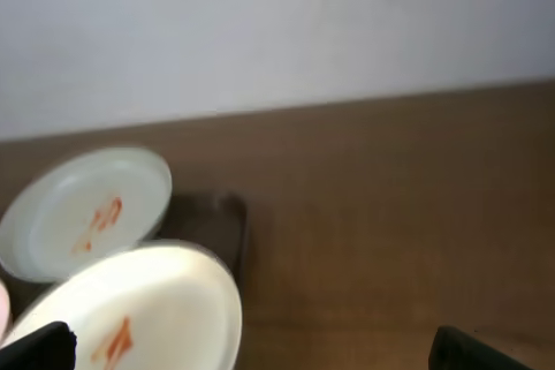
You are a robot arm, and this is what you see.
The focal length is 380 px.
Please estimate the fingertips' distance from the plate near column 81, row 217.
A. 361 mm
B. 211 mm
A. 361 mm
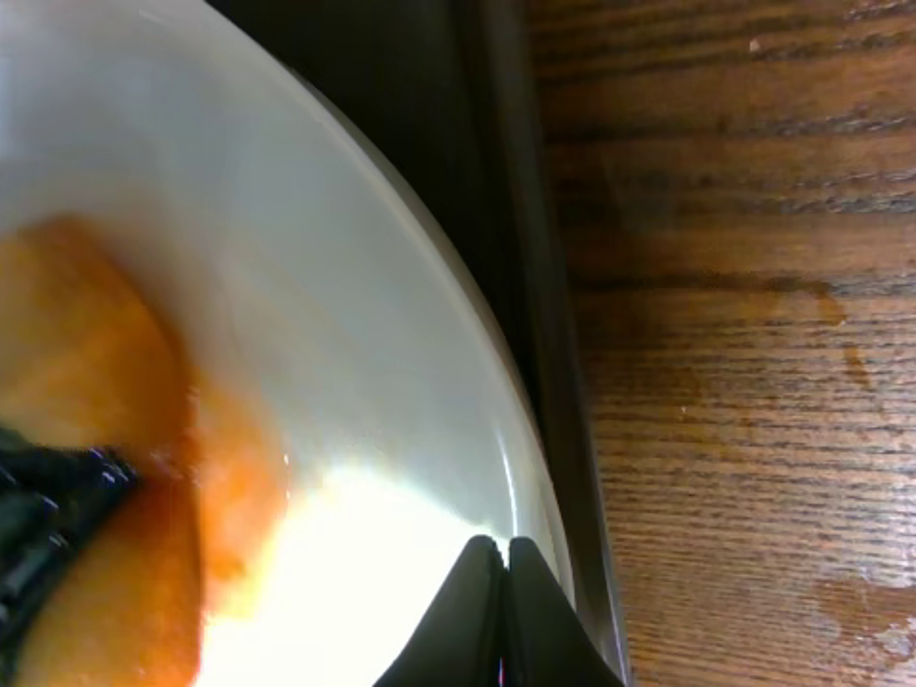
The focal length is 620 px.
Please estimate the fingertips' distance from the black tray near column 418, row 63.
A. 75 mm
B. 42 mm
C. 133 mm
A. 75 mm
